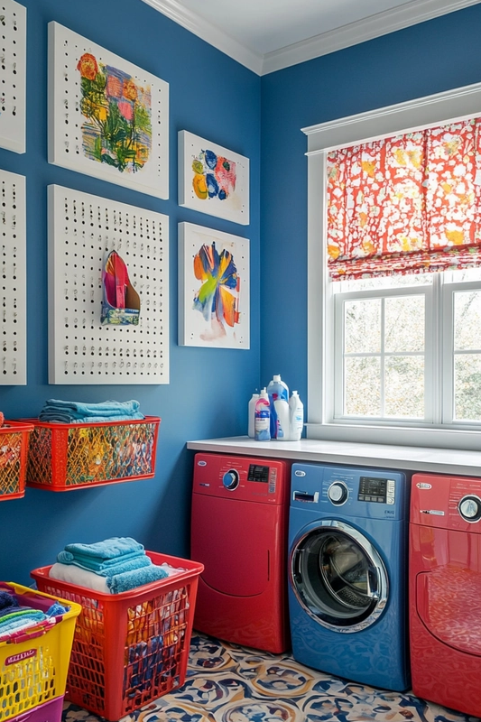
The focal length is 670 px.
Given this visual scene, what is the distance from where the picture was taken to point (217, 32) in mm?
3383

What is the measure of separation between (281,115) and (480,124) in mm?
1133

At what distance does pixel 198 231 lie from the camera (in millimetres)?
3237

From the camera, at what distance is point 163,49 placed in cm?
313

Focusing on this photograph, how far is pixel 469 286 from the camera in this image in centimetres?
310

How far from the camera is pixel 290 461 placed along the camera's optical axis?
9.40ft

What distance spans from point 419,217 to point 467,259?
12.5 inches

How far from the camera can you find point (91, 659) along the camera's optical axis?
2273 millimetres

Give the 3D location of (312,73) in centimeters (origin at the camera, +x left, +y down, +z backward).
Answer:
(-38, -151, -356)

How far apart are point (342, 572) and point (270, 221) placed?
194 cm

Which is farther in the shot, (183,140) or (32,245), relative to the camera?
(183,140)

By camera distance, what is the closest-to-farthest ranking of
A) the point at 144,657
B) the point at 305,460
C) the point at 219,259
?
the point at 144,657 < the point at 305,460 < the point at 219,259

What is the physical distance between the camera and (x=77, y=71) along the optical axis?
2649 millimetres

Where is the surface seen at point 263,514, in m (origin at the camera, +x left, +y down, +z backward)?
(-0.10, 0.66, -2.81)

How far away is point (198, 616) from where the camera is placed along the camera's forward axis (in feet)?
9.98

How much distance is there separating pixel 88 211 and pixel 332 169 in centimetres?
140

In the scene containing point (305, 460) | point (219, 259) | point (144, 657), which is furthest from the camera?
point (219, 259)

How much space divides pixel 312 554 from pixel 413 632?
497mm

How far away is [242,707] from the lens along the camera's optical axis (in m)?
2.35

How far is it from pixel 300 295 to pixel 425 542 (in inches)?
62.7

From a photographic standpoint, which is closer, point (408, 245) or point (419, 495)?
point (419, 495)

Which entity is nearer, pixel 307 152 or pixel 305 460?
pixel 305 460

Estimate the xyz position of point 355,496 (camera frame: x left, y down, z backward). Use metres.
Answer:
(-0.45, 0.53, -2.57)
